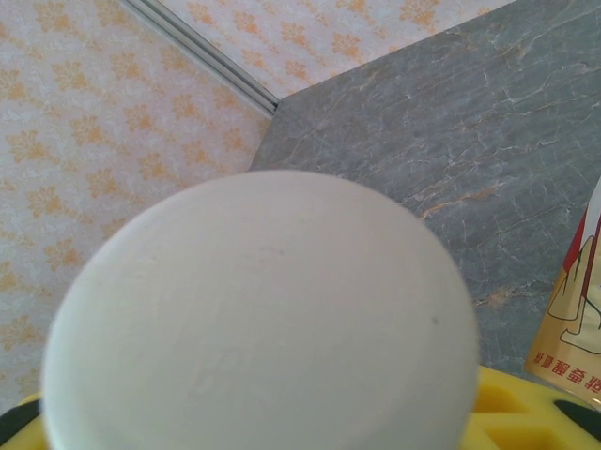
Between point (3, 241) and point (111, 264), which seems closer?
point (111, 264)

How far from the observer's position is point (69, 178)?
0.637 m

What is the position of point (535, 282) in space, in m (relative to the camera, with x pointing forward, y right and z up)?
(0.270, 0.172, -0.045)

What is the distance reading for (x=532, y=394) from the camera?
6.8cm

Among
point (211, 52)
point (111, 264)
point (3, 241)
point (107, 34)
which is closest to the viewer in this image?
point (111, 264)

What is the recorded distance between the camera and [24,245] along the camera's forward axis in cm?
60.3

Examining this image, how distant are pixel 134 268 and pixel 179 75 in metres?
0.775

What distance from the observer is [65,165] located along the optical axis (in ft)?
2.071

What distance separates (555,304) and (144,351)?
0.227 meters

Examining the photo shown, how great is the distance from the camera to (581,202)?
27.1cm

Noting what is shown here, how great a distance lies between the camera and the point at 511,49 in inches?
15.16

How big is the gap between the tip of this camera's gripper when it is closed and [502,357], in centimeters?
23.2

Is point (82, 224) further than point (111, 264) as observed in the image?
Yes

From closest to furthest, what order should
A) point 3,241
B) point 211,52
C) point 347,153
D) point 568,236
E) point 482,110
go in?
point 568,236, point 482,110, point 347,153, point 3,241, point 211,52

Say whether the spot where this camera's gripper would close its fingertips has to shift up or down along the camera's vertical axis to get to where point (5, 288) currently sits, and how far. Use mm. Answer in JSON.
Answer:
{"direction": "down", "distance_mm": 73}

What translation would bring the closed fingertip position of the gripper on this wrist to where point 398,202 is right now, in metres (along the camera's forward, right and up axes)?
(0.314, 0.104, 0.057)

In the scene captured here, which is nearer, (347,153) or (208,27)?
(347,153)

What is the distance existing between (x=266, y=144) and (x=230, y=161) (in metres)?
0.113

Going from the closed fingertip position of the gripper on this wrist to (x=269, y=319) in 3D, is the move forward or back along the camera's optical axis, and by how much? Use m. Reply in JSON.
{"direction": "back", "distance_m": 0.037}

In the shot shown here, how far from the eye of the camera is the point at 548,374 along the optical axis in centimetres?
19.0

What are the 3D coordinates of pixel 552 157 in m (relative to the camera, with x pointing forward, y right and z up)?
(0.302, 0.206, 0.053)

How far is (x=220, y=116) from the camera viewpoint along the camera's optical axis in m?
0.796

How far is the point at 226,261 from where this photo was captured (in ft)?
0.204

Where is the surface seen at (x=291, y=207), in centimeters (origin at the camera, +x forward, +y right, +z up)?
(6.8, -0.2, 0.3)

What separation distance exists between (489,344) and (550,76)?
0.251 m

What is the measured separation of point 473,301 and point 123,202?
627 millimetres

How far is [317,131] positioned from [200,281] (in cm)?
57.7
